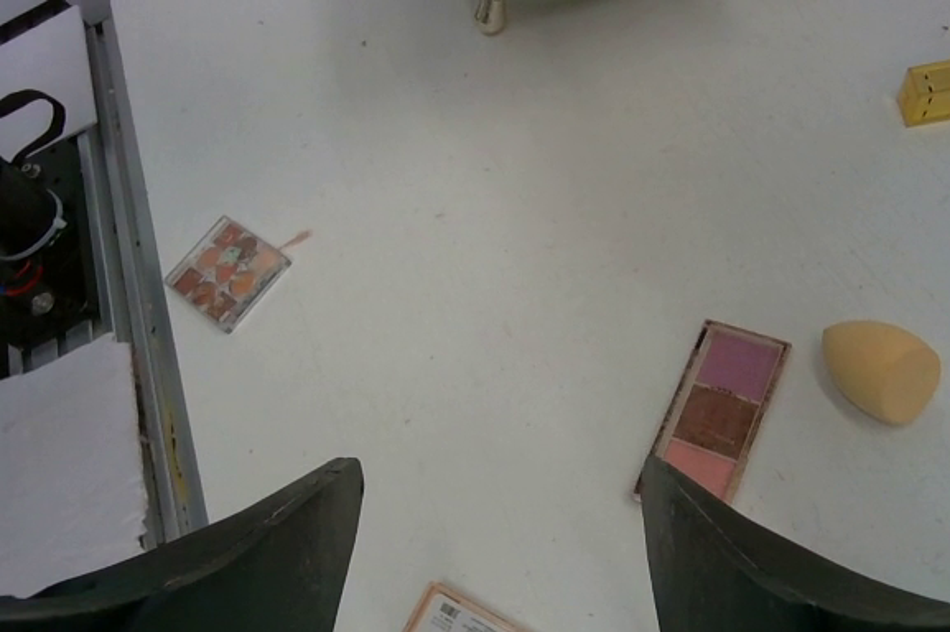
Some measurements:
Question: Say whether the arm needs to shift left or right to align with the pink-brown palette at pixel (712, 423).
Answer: Right

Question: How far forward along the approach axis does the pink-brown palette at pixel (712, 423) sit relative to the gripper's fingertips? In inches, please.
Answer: 4.6 inches

